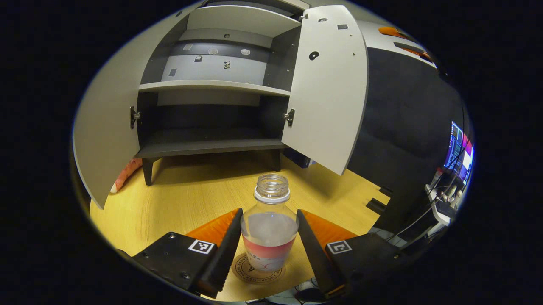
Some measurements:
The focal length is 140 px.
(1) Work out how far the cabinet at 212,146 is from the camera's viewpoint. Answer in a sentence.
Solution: The cabinet at 212,146 appears at a camera distance of 0.328 m.
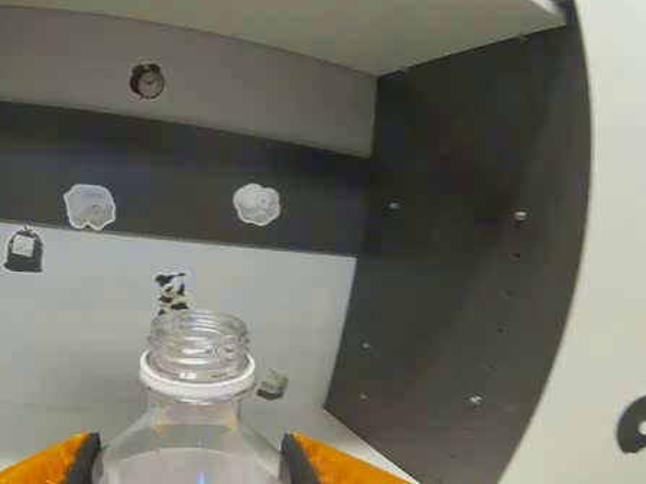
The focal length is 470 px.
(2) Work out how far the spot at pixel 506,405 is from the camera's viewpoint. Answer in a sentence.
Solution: The spot at pixel 506,405 appears at a camera distance of 0.286 m.
